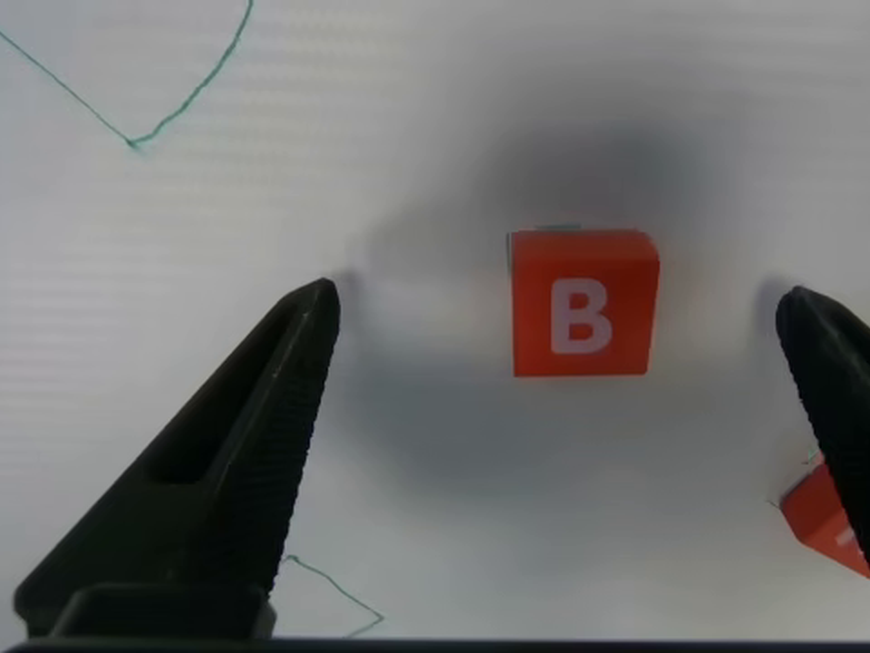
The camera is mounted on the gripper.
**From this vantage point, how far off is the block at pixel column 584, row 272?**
The block at pixel column 584, row 272 lies at roughly 11.5 cm from the camera.

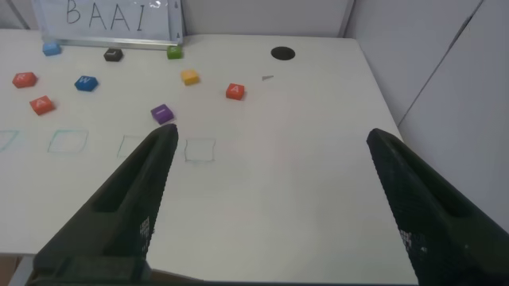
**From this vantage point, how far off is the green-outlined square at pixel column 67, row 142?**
The green-outlined square at pixel column 67, row 142 lies at roughly 44.0 cm from the camera.

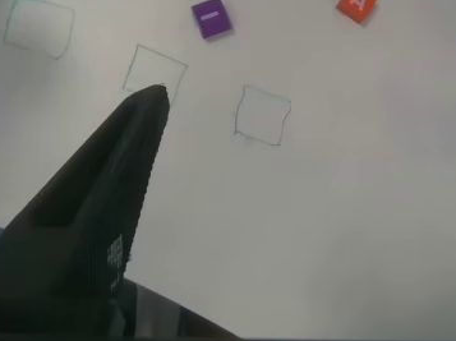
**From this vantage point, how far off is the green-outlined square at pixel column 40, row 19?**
The green-outlined square at pixel column 40, row 19 lies at roughly 39.2 cm from the camera.

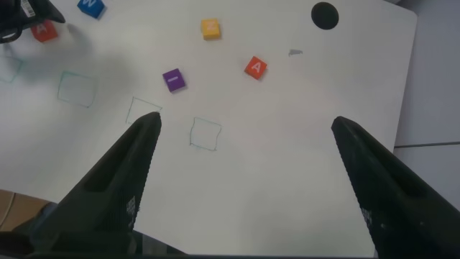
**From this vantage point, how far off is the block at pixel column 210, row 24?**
The block at pixel column 210, row 24 lies at roughly 41.5 cm from the camera.

